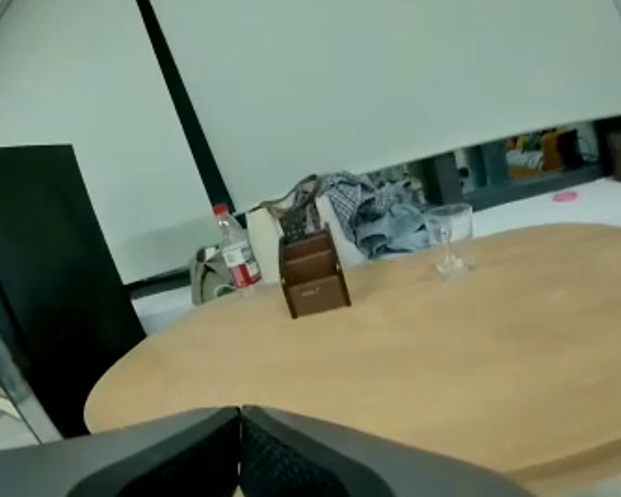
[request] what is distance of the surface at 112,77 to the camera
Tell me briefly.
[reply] Roughly 92.9 centimetres.
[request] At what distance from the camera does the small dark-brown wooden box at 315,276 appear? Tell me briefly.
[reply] Depth: 46.3 centimetres.
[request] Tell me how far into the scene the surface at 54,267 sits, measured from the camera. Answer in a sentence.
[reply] It's roughly 53.2 centimetres from the lens.
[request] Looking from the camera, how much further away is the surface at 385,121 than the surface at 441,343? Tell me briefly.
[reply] 61.8 centimetres more distance.
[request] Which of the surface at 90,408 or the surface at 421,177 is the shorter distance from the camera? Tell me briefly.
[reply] the surface at 90,408
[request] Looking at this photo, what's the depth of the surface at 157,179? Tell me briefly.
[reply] 103.8 centimetres from the camera.
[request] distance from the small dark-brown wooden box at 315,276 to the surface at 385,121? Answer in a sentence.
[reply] My estimate is 70.1 centimetres.
